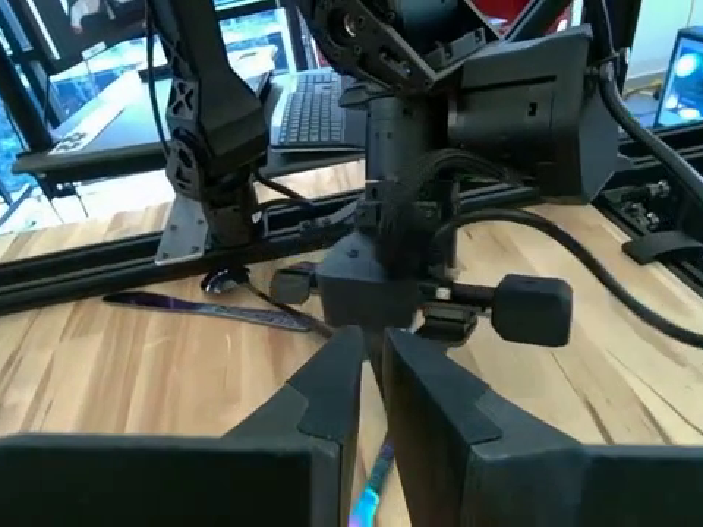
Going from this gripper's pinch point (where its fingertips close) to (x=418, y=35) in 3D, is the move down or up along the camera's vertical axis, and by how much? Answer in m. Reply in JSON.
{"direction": "up", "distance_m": 0.137}

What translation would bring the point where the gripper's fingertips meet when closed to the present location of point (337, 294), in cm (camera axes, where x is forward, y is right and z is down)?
(14.7, -1.2, -0.3)

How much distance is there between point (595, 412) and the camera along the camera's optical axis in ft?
1.023

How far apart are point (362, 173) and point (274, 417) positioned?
0.564 metres

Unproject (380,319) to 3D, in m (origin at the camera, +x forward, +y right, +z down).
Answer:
(0.251, 0.015, 0.030)

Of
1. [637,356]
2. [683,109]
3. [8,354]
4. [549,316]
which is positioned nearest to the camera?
[549,316]

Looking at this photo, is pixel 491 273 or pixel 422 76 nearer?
pixel 422 76

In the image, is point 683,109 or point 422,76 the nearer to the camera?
point 422,76

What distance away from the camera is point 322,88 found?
3.626ft

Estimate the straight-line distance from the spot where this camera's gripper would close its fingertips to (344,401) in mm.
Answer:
41

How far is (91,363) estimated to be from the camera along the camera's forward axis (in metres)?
0.401

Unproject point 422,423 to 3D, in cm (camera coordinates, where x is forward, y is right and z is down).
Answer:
(7.4, 1.1, 2.5)

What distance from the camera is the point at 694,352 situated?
0.341 metres

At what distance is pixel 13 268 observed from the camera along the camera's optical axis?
0.506 meters

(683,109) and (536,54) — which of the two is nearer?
(536,54)

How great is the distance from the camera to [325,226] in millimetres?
482

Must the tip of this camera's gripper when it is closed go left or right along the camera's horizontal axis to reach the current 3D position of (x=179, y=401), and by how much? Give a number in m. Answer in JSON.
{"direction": "left", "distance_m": 0.138}

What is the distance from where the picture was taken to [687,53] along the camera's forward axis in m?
2.227

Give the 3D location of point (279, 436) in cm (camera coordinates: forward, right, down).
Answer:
(5.8, -0.9, 2.1)

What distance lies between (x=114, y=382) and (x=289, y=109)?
30.31 inches

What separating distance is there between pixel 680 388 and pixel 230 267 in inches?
14.88

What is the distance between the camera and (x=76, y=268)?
1.666 ft

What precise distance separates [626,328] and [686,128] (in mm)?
320

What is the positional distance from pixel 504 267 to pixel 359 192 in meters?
0.188

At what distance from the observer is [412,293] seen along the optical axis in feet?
0.763

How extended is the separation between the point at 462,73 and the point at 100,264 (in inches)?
17.24

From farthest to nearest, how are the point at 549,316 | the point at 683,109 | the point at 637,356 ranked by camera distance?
the point at 683,109
the point at 637,356
the point at 549,316
